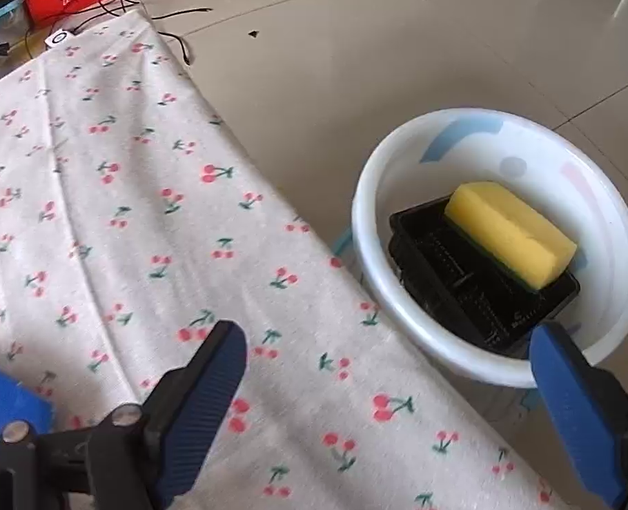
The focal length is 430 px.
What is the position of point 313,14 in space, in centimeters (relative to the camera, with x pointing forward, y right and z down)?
(80.5, -1.7, -50.8)

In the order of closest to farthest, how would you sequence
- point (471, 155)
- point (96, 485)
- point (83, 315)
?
1. point (96, 485)
2. point (83, 315)
3. point (471, 155)

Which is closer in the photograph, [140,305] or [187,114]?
[140,305]

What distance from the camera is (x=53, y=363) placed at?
0.179m

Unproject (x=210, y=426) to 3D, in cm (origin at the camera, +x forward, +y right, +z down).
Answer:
(9.1, -2.5, 4.0)

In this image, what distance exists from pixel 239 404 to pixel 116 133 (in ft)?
0.589

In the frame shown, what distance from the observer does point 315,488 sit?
6.20 inches

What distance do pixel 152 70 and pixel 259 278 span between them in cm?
18.5

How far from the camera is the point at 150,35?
296mm

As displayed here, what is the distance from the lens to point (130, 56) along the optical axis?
281 millimetres

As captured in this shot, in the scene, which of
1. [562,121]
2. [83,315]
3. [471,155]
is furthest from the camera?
[562,121]

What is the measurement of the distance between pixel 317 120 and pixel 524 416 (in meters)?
0.527

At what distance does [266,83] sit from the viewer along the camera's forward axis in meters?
0.706

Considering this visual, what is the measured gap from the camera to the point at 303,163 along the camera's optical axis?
2.058 ft

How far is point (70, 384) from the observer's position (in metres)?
0.175

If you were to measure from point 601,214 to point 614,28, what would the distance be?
107.1 centimetres

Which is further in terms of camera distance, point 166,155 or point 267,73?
point 267,73

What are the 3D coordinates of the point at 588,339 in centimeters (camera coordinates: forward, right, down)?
(21.1, 16.0, 5.5)

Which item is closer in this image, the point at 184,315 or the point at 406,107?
the point at 184,315

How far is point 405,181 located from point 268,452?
0.199 metres

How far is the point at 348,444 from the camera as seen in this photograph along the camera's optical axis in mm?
168

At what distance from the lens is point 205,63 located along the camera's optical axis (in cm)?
73.7

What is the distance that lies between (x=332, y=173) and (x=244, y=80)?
10.36 inches
